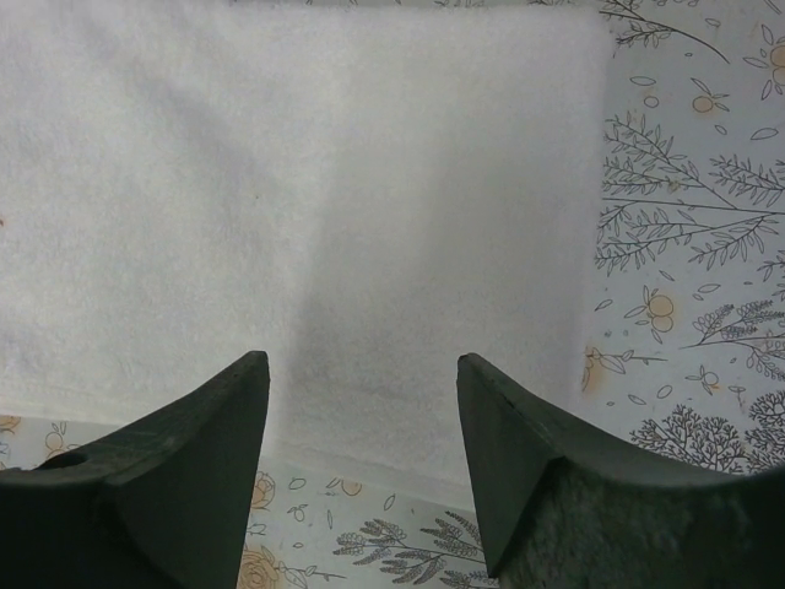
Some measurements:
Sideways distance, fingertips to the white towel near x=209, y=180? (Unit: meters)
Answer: 0.080 m left
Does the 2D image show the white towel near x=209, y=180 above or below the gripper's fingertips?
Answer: above
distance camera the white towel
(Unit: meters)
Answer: 0.275 m
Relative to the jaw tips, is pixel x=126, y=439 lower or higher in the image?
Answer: lower
